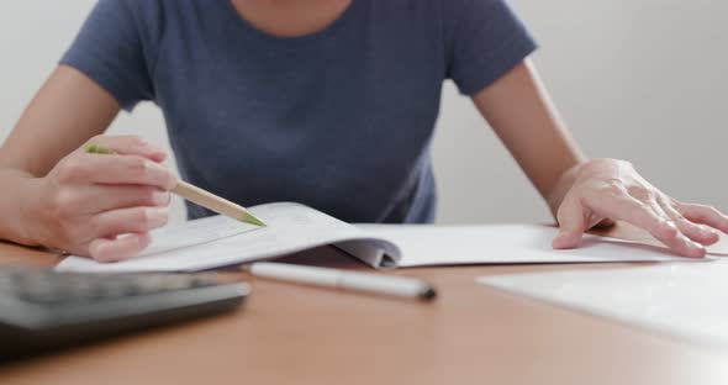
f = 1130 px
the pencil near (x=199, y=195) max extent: 5.4 inches
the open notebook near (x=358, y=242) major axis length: 17.9 inches
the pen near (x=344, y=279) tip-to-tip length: 4.8 inches
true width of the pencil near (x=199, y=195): 0.4 inches
